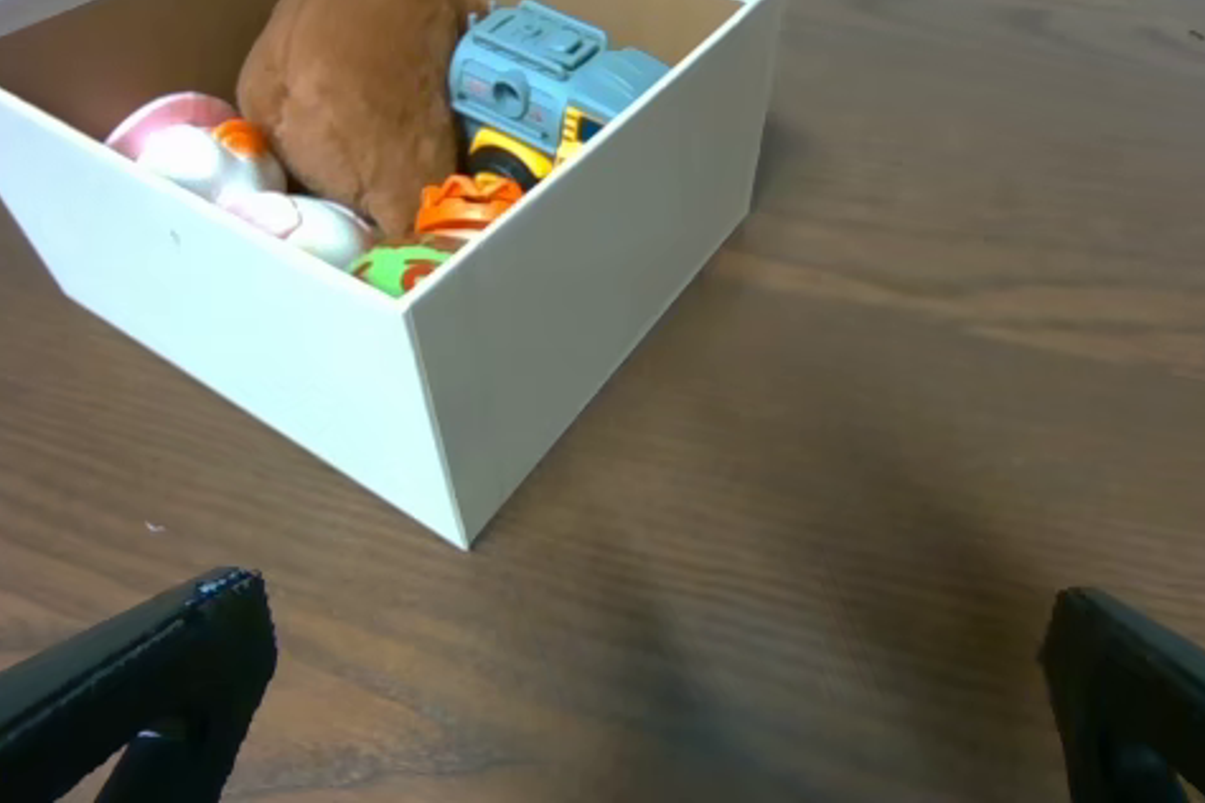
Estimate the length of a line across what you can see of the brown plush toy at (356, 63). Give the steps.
Physical size ≈ 7.1 cm
Edge pixels: (272, 13), (457, 124)
Size in the image = √((457 - 272)² + (124 - 13)²) = 216 px
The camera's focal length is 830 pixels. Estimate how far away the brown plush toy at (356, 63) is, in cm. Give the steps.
Distance = focal length · physical size / size in the image = 830 · 7.1 / 216 = 27.3 cm
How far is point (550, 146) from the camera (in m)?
0.29
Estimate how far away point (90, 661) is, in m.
0.07
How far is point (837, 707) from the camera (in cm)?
21.6
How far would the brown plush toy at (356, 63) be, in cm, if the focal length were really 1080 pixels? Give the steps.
Distance = focal length · physical size / size in the image = 1080 · 7.1 / 216 = 35.5 cm
